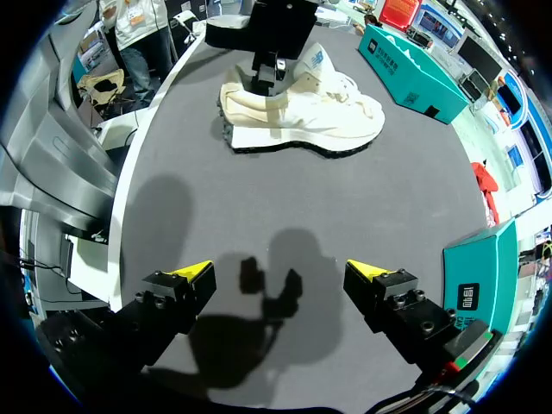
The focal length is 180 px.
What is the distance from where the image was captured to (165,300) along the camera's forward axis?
2.37 inches

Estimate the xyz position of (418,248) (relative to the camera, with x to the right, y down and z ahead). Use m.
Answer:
(0.260, 0.092, 0.254)

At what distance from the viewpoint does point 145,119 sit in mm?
320

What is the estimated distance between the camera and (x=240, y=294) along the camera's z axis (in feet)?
0.718

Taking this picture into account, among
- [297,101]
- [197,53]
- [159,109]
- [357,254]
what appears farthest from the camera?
[197,53]

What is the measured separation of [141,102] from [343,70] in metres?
1.246

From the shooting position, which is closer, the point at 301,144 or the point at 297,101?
the point at 297,101

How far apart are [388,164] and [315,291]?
0.270m

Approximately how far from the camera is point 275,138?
26.2 centimetres

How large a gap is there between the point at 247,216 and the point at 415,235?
0.299 meters

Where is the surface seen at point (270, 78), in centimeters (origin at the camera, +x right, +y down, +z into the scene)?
(-0.8, -12.5, 16.0)

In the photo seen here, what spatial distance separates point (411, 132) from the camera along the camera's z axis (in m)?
0.353

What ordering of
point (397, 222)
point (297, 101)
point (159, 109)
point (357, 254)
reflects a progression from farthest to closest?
point (159, 109), point (397, 222), point (357, 254), point (297, 101)

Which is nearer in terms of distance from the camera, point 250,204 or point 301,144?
point 250,204

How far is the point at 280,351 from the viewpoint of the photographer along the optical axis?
19.2 centimetres

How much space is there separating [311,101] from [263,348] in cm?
35.2

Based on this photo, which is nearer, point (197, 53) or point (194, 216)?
point (194, 216)

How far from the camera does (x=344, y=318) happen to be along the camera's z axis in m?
0.213

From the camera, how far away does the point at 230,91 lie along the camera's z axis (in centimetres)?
20.8

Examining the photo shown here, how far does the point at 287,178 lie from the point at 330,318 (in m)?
0.223

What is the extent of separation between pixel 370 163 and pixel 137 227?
0.425 metres

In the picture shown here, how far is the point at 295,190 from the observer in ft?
0.902

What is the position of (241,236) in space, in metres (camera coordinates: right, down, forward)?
(-0.051, 0.052, 0.246)
